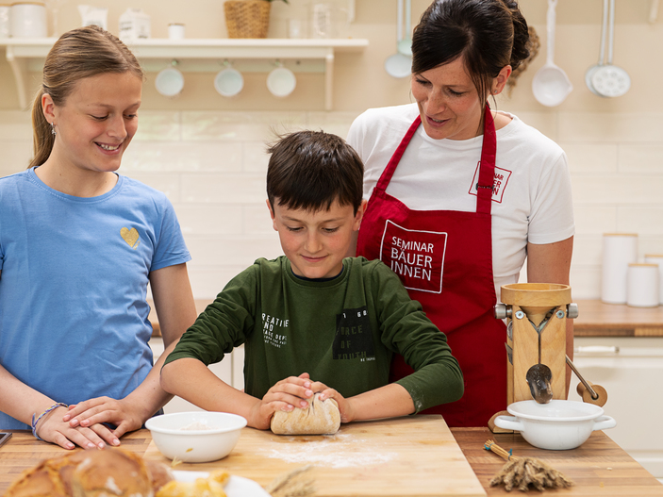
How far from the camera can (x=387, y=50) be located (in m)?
2.64

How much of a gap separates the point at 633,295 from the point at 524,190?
4.71ft

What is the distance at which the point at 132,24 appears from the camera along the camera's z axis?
247 cm

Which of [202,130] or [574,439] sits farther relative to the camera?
[202,130]

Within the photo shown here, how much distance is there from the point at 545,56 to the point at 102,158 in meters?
2.01

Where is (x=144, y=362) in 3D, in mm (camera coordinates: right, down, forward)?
(-360, 220, 1300)

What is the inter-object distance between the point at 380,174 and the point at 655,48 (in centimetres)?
180

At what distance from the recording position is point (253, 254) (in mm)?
2728

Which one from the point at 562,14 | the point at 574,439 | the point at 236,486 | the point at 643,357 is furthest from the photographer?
the point at 562,14

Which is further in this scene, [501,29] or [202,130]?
[202,130]

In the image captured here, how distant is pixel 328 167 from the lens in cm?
115

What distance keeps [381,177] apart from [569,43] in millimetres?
1630

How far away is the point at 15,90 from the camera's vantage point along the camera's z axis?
2662mm

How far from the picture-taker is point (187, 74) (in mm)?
2634

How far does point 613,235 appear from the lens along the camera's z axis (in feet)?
8.54

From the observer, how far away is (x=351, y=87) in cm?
266

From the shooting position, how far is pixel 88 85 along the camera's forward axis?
1.14 meters

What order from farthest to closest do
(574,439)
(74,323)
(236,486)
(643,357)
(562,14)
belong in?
(562,14), (643,357), (74,323), (574,439), (236,486)

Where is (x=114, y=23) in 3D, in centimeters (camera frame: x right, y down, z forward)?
(-85, -88, 264)

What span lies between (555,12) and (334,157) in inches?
70.4

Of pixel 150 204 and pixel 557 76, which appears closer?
pixel 150 204

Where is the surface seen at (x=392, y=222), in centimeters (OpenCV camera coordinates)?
(12, -5, 136)

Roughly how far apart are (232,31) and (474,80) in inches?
60.6
